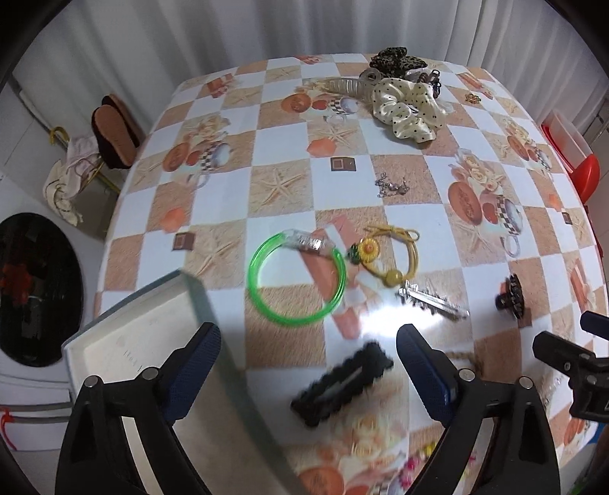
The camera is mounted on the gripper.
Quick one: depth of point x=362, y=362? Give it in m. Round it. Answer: 0.16 m
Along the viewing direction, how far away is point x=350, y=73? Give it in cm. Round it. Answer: 30 cm
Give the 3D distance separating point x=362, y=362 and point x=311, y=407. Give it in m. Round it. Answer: 0.05 m
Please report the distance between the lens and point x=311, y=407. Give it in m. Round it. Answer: 0.14 m
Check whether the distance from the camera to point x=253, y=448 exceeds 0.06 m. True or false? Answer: True
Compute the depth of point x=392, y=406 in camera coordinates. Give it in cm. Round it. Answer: 15 cm
